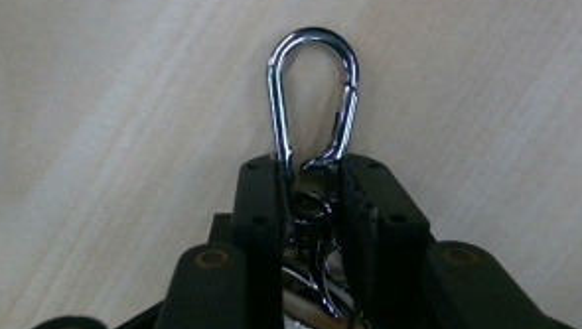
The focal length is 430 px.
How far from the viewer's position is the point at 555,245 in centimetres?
11.9

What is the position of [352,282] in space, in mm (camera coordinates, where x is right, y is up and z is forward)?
(12, -23, 85)

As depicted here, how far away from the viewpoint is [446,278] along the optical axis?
0.206 ft

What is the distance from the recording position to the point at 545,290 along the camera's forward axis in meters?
0.12

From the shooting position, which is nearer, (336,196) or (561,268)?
(336,196)

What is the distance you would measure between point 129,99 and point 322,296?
0.07m

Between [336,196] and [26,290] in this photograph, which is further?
[26,290]

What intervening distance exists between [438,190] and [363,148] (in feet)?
0.08

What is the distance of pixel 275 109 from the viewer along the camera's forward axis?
106mm

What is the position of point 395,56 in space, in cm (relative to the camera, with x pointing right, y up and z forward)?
(2.6, 2.7, 10.7)

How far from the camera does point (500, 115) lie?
11.1 centimetres

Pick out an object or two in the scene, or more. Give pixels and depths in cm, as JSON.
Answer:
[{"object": "silver carabiner", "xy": [312, 85], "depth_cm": 10.8}]

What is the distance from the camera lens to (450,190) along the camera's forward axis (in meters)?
0.12

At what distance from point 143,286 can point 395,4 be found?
0.327ft

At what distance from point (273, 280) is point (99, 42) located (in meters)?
0.07

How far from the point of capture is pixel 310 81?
10.8 cm

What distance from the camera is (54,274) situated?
117 millimetres
